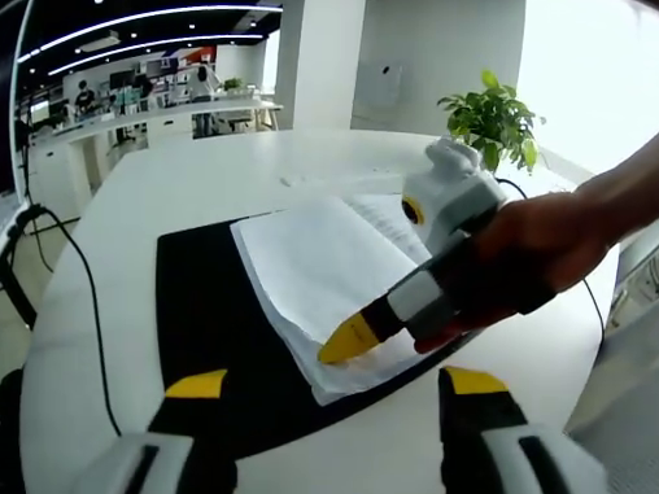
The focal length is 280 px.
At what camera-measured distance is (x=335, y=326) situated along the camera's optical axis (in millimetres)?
247

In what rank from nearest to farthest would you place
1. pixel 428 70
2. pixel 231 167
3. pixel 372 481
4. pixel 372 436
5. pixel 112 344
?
pixel 372 481 < pixel 372 436 < pixel 112 344 < pixel 231 167 < pixel 428 70

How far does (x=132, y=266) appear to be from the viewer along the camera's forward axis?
28.8 cm

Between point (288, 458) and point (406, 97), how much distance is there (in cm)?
344.7

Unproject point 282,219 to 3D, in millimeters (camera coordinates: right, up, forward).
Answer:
(-71, 41, 406)

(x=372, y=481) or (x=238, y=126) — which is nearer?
(x=372, y=481)

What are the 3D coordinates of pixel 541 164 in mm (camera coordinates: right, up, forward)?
(1868, 740, 1798)

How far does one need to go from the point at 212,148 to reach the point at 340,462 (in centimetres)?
87.0

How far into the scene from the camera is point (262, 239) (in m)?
0.362

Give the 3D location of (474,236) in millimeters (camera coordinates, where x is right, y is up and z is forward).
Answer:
(95, 7, 163)

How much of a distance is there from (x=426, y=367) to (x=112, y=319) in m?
0.317

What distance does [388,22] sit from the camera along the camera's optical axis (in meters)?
2.628

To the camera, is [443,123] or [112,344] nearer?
[112,344]

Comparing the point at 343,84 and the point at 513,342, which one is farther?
the point at 343,84

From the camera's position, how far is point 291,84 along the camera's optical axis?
8.259 ft

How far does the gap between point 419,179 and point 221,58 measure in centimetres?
734.8

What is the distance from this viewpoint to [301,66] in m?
2.344

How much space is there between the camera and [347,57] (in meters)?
2.485

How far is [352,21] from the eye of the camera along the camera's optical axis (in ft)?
7.279

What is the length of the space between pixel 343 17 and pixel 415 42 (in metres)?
0.921

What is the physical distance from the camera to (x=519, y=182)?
0.846 meters

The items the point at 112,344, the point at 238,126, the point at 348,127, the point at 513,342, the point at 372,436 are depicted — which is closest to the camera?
the point at 372,436

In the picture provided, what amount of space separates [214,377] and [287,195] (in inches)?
16.77
